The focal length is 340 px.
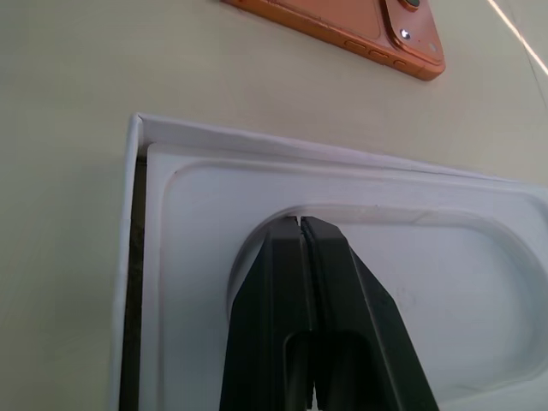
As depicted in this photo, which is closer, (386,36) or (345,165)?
(345,165)

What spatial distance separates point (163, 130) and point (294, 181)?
0.042 meters

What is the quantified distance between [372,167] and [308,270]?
0.073 m

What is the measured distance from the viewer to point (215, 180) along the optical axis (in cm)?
9.6

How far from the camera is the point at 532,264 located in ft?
0.428

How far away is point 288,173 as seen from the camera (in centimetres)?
10.8

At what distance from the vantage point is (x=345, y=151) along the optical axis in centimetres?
12.6

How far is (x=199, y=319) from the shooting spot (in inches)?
3.10

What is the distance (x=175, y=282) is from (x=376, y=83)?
0.152 metres

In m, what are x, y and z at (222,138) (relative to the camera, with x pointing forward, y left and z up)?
(0.104, 0.015, 0.021)

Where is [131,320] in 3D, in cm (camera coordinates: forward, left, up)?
(7.7, 3.2, -2.6)

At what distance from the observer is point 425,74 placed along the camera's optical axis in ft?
0.640

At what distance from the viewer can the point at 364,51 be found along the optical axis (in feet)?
0.582

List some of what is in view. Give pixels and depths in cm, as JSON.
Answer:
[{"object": "white box", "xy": [130, 257], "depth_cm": 8.3}]

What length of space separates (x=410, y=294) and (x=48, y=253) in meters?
0.109

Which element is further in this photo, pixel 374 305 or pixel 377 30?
pixel 377 30

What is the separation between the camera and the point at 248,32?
0.486 feet

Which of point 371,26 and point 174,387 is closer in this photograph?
point 174,387
